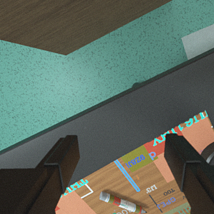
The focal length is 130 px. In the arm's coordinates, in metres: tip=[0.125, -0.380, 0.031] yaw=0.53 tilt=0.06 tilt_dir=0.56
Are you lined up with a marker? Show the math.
Marker: pixel (121, 202)
Spot straight below the gripper: (117, 104)
Offset right in the image ≈ 0.003 m
Offset up in the image ≈ -0.208 m
Image right, in the arm's axes = (cos(yaw), sin(yaw)) = (cos(0.53), sin(0.53)) = (0.863, 0.506)
Image up, in the arm's axes = (-sin(yaw), cos(yaw)) = (-0.506, 0.863)
Move = offset right * image right + offset up * image up = 0.003 * (0.863, 0.506) + (-0.208) * (-0.506, 0.863) = (0.108, -0.178) m
Goal = tip + move = (0.125, -0.380) + (0.108, -0.178) = (0.233, -0.558) m
Distance to move = sqrt(0.108^2 + (-0.178)^2) = 0.208 m
Lined up (within 0.02 m)? 0.208 >= 0.02, so no
